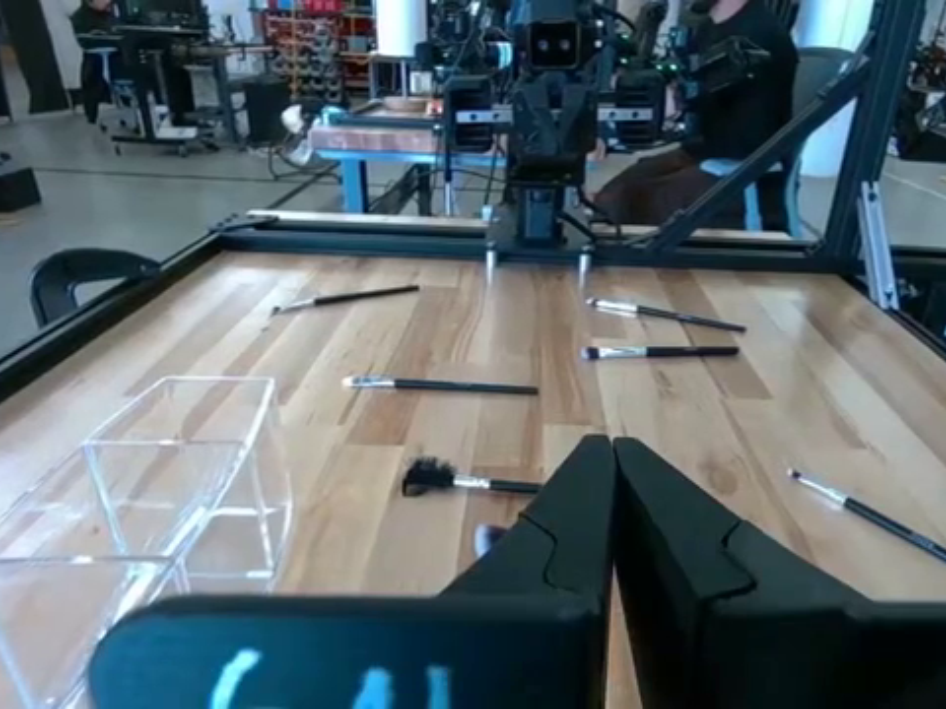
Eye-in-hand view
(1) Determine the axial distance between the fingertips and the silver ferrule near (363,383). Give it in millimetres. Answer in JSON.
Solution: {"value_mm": 343}
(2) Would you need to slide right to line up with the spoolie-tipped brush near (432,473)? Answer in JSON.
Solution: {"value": false}
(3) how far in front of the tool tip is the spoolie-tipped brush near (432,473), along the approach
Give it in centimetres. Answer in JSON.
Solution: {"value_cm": 23.2}
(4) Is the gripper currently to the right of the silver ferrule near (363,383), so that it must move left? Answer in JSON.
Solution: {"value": true}
